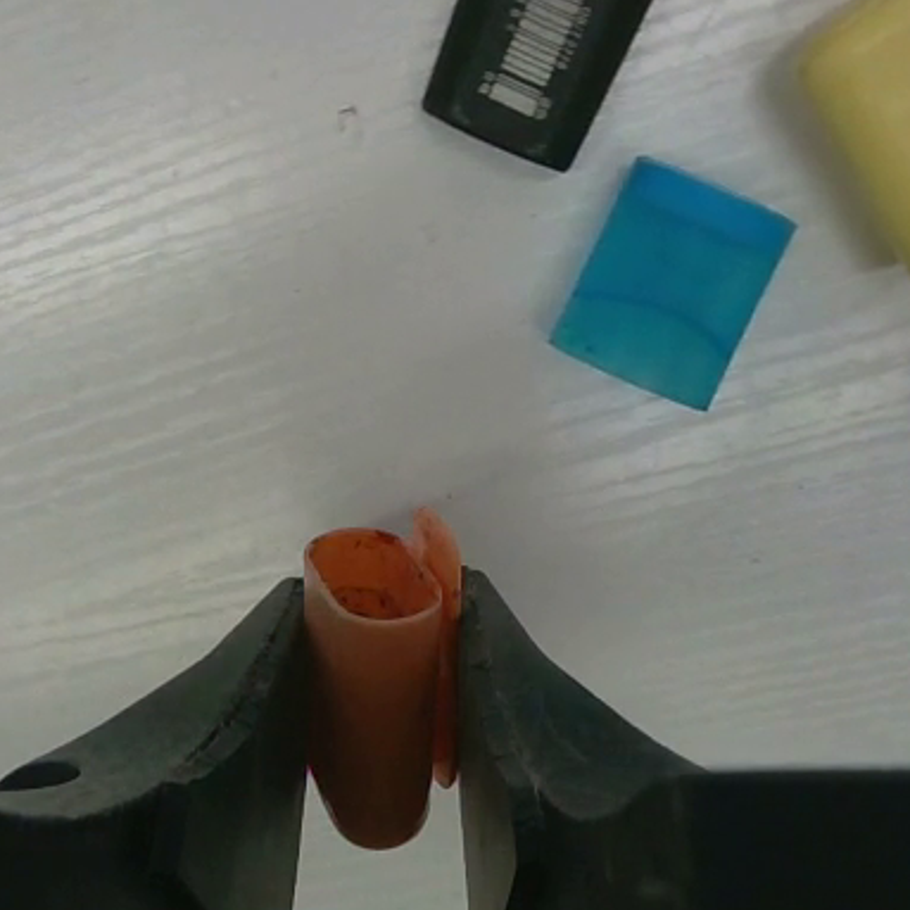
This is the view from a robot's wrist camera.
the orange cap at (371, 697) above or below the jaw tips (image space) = below
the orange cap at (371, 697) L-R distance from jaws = left: 0.1 cm
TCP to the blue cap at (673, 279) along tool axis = 3.0 cm
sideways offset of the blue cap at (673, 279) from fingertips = right: 4.3 cm
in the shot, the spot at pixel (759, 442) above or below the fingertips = above
